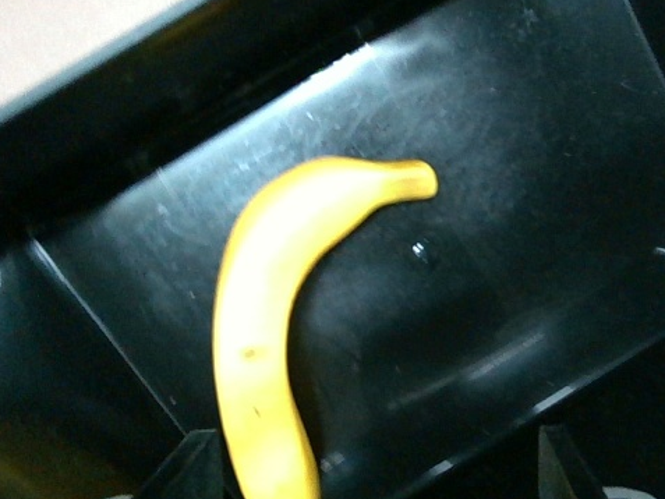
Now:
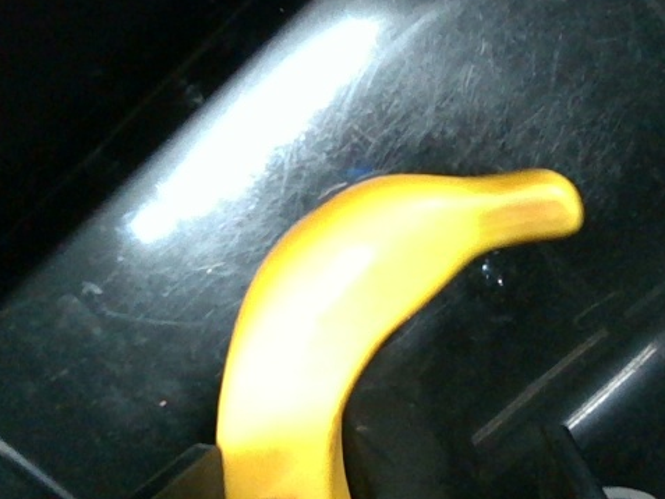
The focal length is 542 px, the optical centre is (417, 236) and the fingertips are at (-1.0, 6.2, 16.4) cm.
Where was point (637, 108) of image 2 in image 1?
[530, 170]
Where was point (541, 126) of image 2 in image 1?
[469, 168]
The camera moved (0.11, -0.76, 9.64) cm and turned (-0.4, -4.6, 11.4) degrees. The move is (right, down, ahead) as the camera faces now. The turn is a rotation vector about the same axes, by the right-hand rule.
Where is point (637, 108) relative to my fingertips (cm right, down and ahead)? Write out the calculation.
Match in image 1: (530, 170)
Lens distortion: small
Corrected for the turn = (530, 170) rotated by (0.4, 4.6, -11.4) degrees = (560, 139)
Shift in x = 560 - 637 = -77 px
Pixels from centre = 560 - 417 = 143 px
Depth = (focal length * move right - pixels from centre * move ahead) / shift = (542 * 0.11 - 143 * 9.64) / (-77) = (59.62 - 1378.52) / (-77) = -1318.9 / (-77) = 17.1 cm
Right of the camera = (x - centre x) * depth / focal length = (637 - 417) * 17.1 / 542 = 6.9 cm
Down from the camera = (y - centre y) * depth / focal length = (108 - 236) * 17.1 / 542 = -4.0 cm
Offset = (right, down, depth) - fingertips = (6.9, -4.0, 17.1) - (-1.0, 6.2, 16.4) = (7.9, -10.2, 0.7) cm
Between the fingers? no
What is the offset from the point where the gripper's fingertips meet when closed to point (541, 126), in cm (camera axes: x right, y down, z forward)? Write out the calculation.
Match in image 1: (469, 168)
Lens distortion: small
Corrected for the turn = (469, 168) rotated by (0.4, 4.6, -11.4) degrees = (498, 150)
Shift in x = 498 - 541 = -43 px
Pixels from centre = 498 - 417 = 81 px
Depth = (focal length * move right - pixels from centre * move ahead) / shift = (542 * 0.11 - 81 * 9.64) / (-43) = (59.62 - 780.84) / (-43) = -721.22 / (-43) = 16.8 cm
Right of the camera = (x - centre x) * depth / focal length = (541 - 417) * 16.8 / 542 = 3.8 cm
Down from the camera = (y - centre y) * depth / focal length = (126 - 236) * 16.8 / 542 = -3.4 cm
Offset = (right, down, depth) - fingertips = (3.8, -3.4, 16.8) - (-1.0, 6.2, 16.4) = (4.8, -9.6, 0.4) cm
Between the fingers? no
